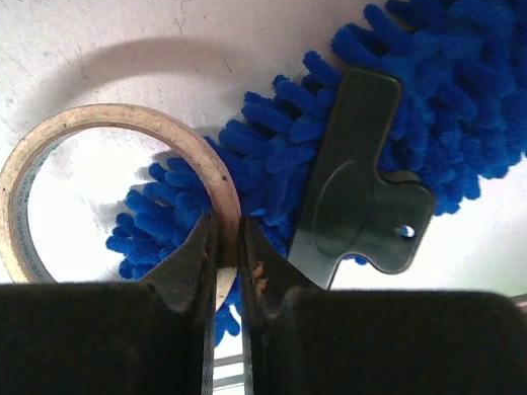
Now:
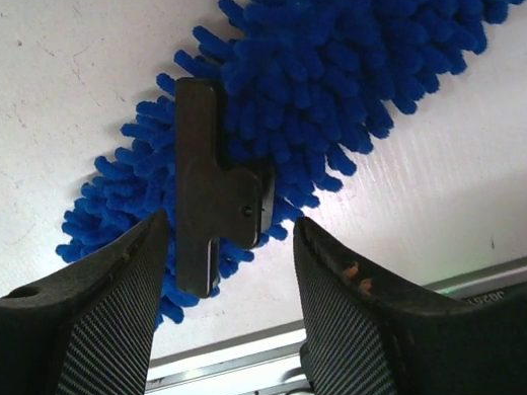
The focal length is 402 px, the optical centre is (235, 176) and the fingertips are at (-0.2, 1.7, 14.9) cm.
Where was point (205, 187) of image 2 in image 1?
[354, 197]
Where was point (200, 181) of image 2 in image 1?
[348, 189]
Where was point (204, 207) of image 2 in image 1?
[345, 219]
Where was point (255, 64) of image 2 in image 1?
[437, 64]
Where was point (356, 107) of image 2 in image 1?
out of view
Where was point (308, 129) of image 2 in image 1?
[471, 149]
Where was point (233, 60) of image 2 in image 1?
[410, 53]
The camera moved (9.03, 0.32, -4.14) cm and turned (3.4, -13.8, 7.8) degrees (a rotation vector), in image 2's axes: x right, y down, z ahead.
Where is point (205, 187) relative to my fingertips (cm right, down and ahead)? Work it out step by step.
Same point in image 1: (354, 197)
Lens distortion: small
Corrected for the turn = (354, 197) rotated by (-3.4, 13.8, -7.8) degrees = (474, 199)
Parallax in x = 474 − 205 = 269 px
Pixels from centre = 474 − 235 = 239 px
Depth = (focal length × move right − pixels from centre × move ahead) / parallax = (402 × 9.03 − 239 × (-4.14)) / 269 = (3630.06 − (-989.46)) / 269 = 4619.52 / 269 = 17.2 cm
Right of the camera = (x − centre x) × depth / focal length = (205 − 235) × 17.2 / 402 = -1.3 cm
Down from the camera = (y − centre y) × depth / focal length = (187 − 176) × 17.2 / 402 = 0.5 cm
Offset = (right, down, depth) − fingertips = (-1.3, 0.5, 17.2) − (-0.2, 1.7, 14.9) = (-1.1, -1.2, 2.3) cm
Between the fingers? no
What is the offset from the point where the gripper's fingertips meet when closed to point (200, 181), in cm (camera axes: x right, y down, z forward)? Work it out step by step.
Same point in image 1: (348, 189)
Lens distortion: small
Corrected for the turn = (348, 189) rotated by (-3.4, 13.8, -7.8) degrees = (465, 191)
Parallax in x = 465 − 200 = 265 px
Pixels from centre = 465 − 235 = 230 px
Depth = (focal length × move right − pixels from centre × move ahead) / parallax = (402 × 9.03 − 230 × (-4.14)) / 265 = (3630.06 − (-952.2)) / 265 = 4582.26 / 265 = 17.3 cm
Right of the camera = (x − centre x) × depth / focal length = (200 − 235) × 17.3 / 402 = -1.5 cm
Down from the camera = (y − centre y) × depth / focal length = (181 − 176) × 17.3 / 402 = 0.2 cm
Offset = (right, down, depth) − fingertips = (-1.5, 0.2, 17.3) − (-0.2, 1.7, 14.9) = (-1.3, -1.5, 2.4) cm
Between the fingers? no
